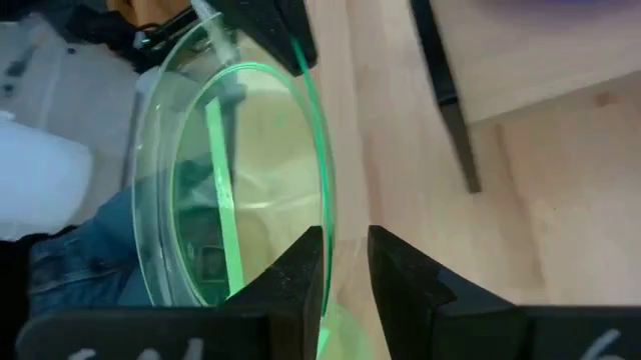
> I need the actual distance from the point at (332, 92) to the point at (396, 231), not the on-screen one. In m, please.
around 0.194 meters
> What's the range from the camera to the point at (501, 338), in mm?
around 42 millimeters
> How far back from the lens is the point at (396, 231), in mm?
around 324 millimeters
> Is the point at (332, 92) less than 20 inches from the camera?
yes
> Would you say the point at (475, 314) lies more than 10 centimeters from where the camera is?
no
